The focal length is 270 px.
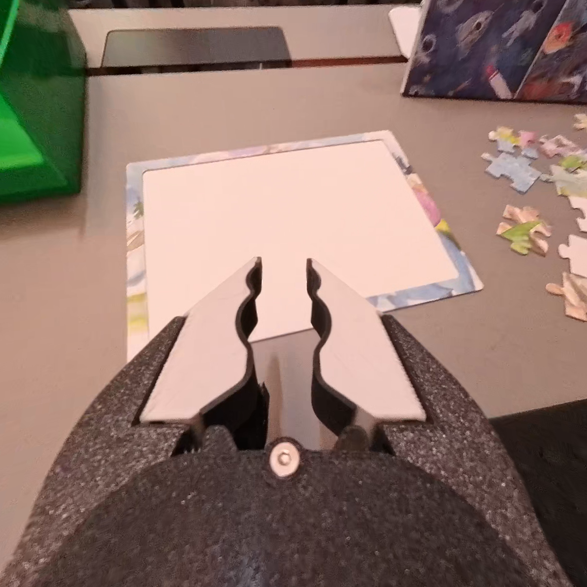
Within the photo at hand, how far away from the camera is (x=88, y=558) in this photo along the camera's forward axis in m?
0.040

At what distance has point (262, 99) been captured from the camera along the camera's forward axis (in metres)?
0.330

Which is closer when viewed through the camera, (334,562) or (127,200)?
(334,562)

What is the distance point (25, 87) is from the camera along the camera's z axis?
19.3cm

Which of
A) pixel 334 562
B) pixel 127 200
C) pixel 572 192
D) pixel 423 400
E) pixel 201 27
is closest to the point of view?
pixel 334 562

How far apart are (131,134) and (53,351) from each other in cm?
24.3

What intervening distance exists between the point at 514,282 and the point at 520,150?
0.633ft

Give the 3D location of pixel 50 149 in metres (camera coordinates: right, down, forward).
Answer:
(-0.199, -0.118, 0.211)

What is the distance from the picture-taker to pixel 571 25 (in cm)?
30.1

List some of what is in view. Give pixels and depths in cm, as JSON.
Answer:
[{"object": "empty puzzle tray", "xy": [427, 207], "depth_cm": 27.4}]

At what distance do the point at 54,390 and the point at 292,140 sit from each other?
1.047 ft

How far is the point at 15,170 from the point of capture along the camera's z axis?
8.01 inches

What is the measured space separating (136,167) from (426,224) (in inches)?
11.96

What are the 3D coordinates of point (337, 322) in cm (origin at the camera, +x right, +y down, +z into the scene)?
(1.5, 1.0, 9.2)

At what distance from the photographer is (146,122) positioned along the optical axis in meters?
0.300

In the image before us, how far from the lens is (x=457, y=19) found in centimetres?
29.4

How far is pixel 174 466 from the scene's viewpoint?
51 mm

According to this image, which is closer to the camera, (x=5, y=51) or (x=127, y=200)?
(x=5, y=51)
